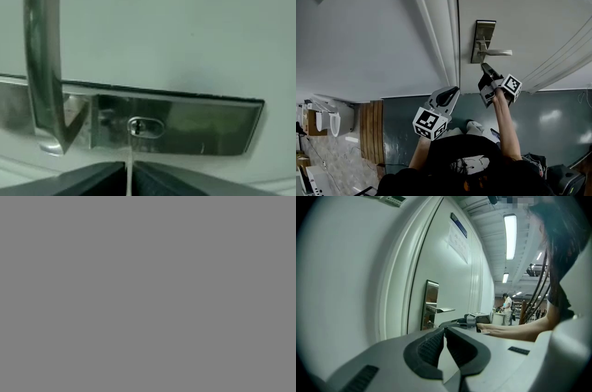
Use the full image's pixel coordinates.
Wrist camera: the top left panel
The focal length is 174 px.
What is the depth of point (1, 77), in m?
0.170
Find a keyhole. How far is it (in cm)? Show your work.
Pixel: (145, 127)
Edges: (128, 128), (163, 128)
Size in the image = 163 - 128 = 35 px
Physical size: about 3.5 cm
Depth = focal length * physical size / size in the image = 174 * 3.5 / 35 = 17.4 cm
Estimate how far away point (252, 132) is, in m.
0.170
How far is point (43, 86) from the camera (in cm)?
10.7
